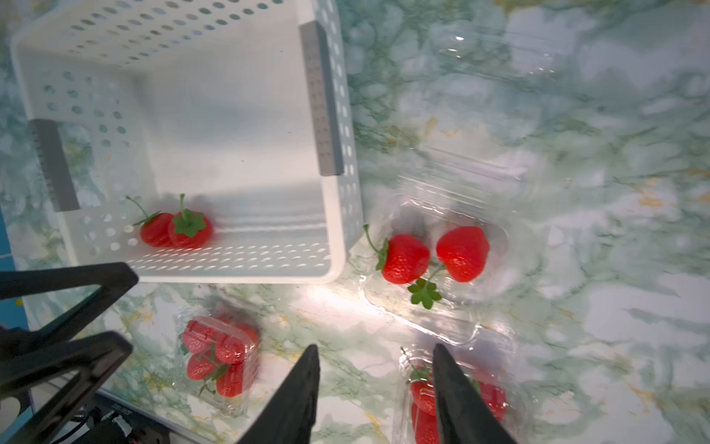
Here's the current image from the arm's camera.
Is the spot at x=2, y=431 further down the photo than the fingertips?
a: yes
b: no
a
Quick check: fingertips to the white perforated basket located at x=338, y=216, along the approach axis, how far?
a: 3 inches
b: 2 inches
a
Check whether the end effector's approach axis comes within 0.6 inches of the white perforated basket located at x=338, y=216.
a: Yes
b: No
b
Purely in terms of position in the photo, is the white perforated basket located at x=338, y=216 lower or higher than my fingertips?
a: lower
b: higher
b
